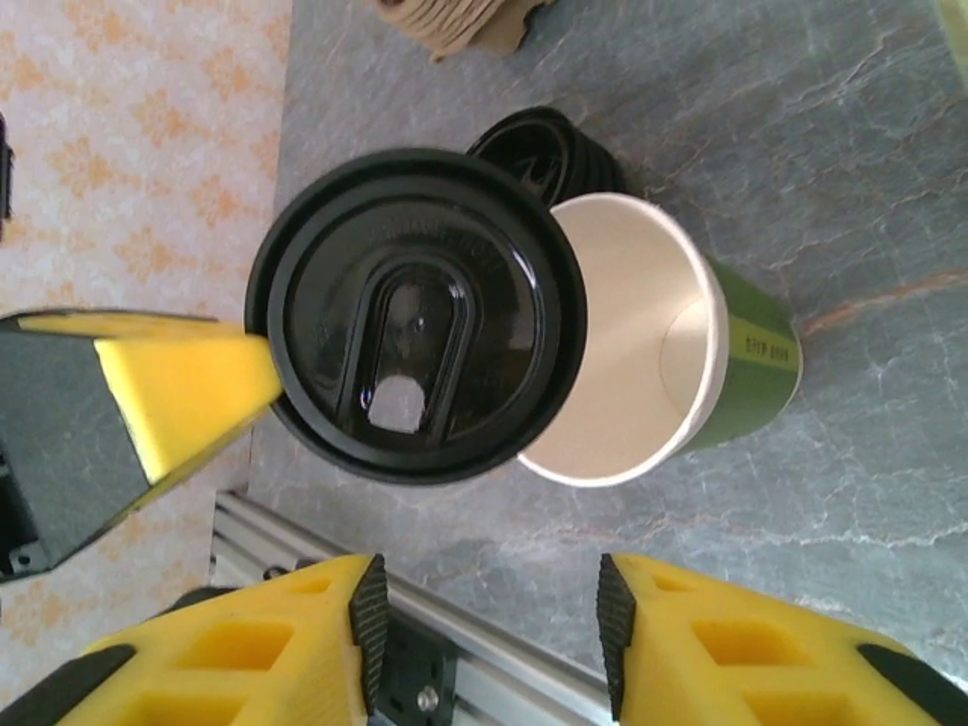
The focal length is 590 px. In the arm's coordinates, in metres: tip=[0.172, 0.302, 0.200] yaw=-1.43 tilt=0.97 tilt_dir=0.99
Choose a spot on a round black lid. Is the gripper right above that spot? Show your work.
Round black lid: at (415, 283)
Going straight down, the gripper lands at: (860, 495)
Offset right in the picture ≈ -0.047 m
Offset up in the picture ≈ 0.060 m
Picture right, in the arm's axes = (cos(yaw), sin(yaw)) = (cos(-1.43), sin(-1.43)) = (0.140, -0.990)
Picture up, in the arm's axes = (-sin(yaw), cos(yaw)) = (0.990, 0.140)
Move = offset right × picture right + offset up × picture up = -0.047 × (0.140, -0.990) + 0.060 × (0.990, 0.140) = (0.053, 0.055) m
Goal = tip + move = (0.172, 0.302) + (0.053, 0.055) = (0.225, 0.357) m
Length of the move = √(0.053² + 0.055²) = 0.076 m
Lined up (within 0.02 m)? 0.076 ≥ 0.02, so no
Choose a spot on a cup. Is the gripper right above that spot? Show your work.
Cup: at (693, 356)
Going straight down, the gripper lands at: (860, 495)
Offset right in the picture ≈ -0.063 m
Offset up in the picture ≈ 0.057 m
Picture right, in the arm's axes = (cos(yaw), sin(yaw)) = (cos(-1.43), sin(-1.43)) = (0.140, -0.990)
Picture up, in the arm's axes = (-sin(yaw), cos(yaw)) = (0.990, 0.140)
Move = offset right × picture right + offset up × picture up = -0.063 × (0.140, -0.990) + 0.057 × (0.990, 0.140) = (0.048, 0.070) m
Goal = tip + move = (0.172, 0.302) + (0.048, 0.070) = (0.220, 0.372) m
Length of the move = √(0.048² + 0.070²) = 0.085 m
Lined up (within 0.02 m)? 0.085 ≥ 0.02, so no
